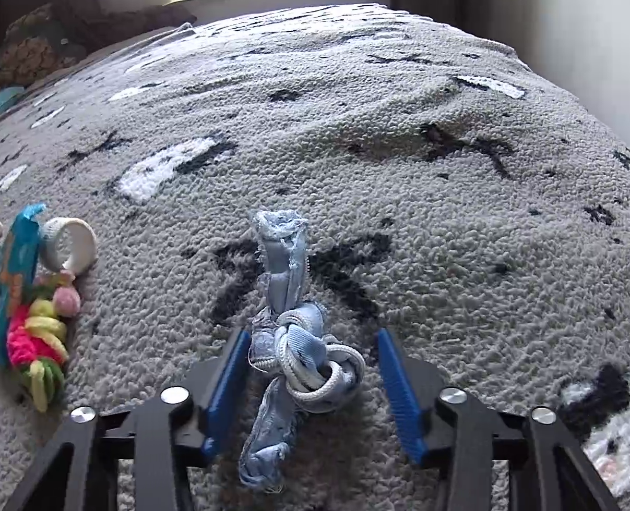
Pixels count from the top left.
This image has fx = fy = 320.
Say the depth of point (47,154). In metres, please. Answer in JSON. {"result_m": 0.288}
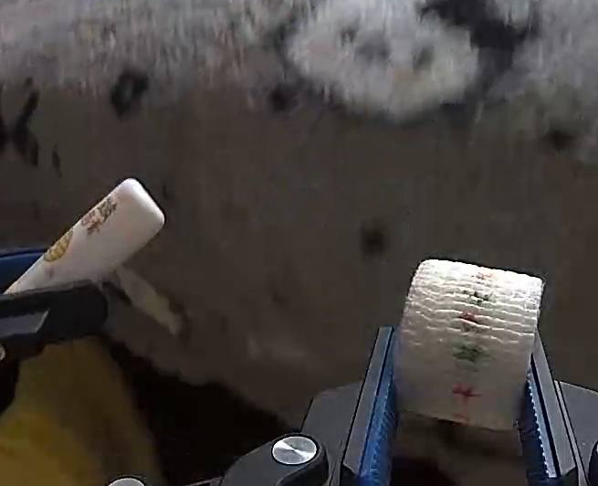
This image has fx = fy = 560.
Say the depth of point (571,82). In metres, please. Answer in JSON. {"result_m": 0.151}
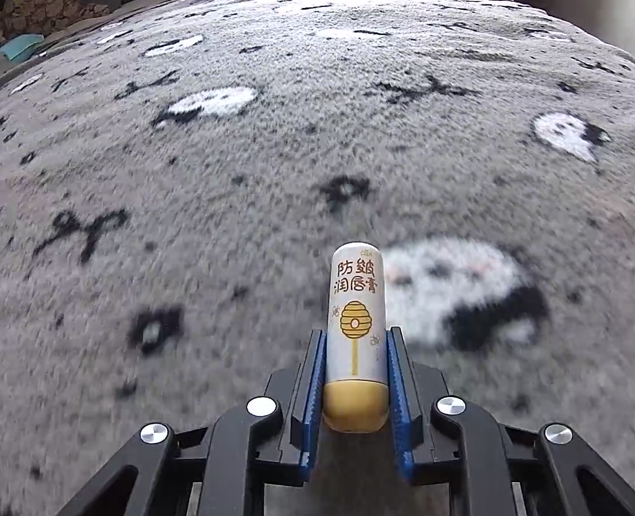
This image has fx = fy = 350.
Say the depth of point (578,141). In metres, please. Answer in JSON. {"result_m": 0.221}
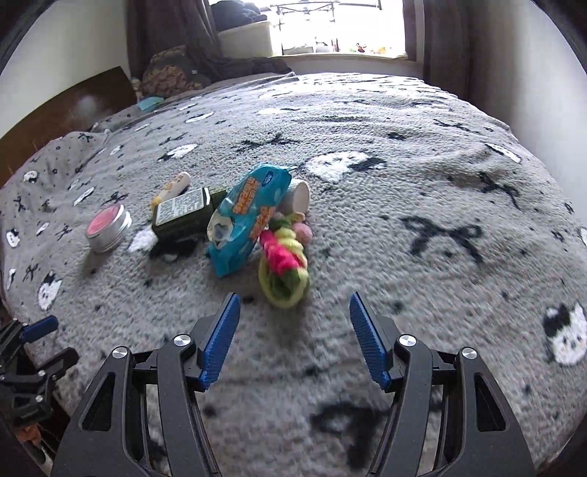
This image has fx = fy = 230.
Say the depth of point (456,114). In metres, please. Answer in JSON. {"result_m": 0.374}
